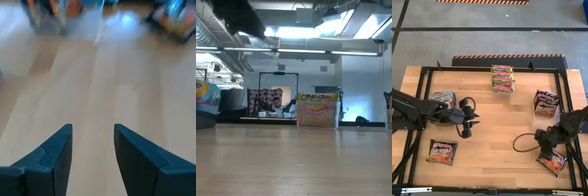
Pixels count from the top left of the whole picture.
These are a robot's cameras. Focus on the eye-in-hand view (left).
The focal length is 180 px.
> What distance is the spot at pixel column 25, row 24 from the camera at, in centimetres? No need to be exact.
approx. 47 cm
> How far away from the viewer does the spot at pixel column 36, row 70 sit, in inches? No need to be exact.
approx. 15 in
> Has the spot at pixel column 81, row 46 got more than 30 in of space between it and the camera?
no
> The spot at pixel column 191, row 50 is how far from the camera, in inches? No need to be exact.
approx. 18 in
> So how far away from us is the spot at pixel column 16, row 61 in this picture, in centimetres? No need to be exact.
approx. 39 cm
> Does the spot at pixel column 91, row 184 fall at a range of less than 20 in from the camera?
yes
